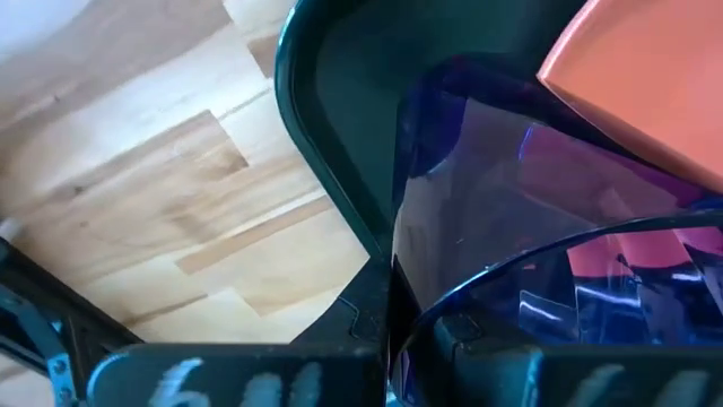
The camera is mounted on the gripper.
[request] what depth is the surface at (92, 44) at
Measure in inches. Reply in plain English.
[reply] The surface at (92, 44) sits 7.7 inches from the camera.
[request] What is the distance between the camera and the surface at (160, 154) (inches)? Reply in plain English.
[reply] The distance between the lens and the surface at (160, 154) is 9.2 inches.
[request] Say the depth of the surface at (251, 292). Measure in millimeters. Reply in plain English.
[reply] The distance from the camera to the surface at (251, 292) is 313 millimeters.
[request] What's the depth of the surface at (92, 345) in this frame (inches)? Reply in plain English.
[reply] Measured from the camera, the surface at (92, 345) is 11.3 inches away.
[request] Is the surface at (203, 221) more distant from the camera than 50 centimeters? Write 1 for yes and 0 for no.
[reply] 0
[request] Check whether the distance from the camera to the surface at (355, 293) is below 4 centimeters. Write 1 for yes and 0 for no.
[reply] 0
